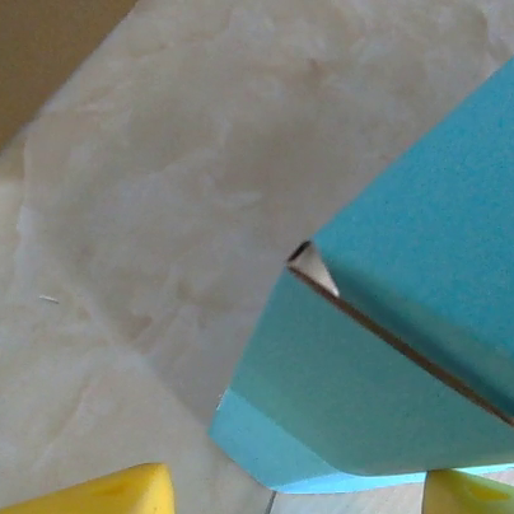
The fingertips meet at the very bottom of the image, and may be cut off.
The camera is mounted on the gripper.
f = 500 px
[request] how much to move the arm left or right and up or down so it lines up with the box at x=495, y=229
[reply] Needs 20 millimeters to the right and 56 millimeters up to point at the box at x=495, y=229.
